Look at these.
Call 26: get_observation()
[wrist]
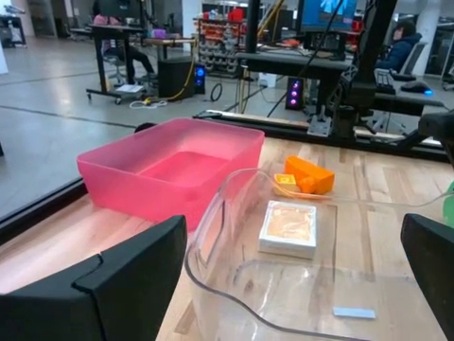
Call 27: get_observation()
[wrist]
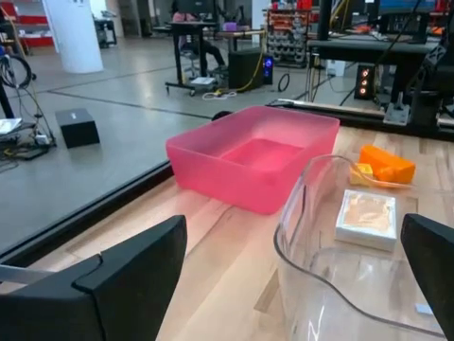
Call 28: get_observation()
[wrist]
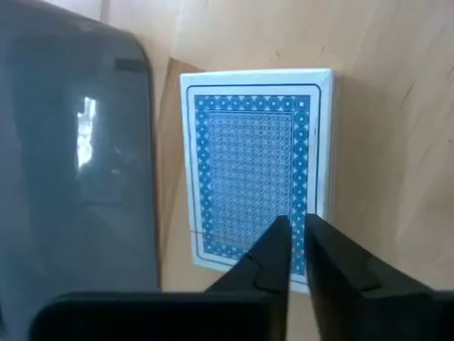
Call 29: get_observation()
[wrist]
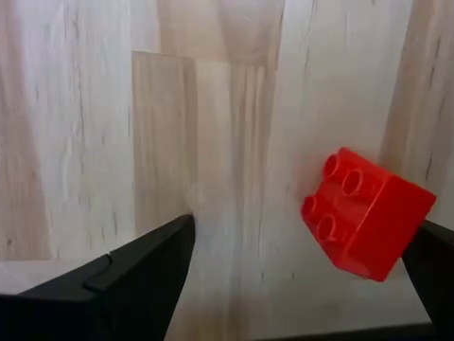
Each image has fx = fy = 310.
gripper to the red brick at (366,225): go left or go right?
right
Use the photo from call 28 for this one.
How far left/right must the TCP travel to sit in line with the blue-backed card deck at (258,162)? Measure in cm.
left: 1.5cm
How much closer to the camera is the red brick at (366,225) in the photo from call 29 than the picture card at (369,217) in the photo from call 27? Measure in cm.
28.0cm
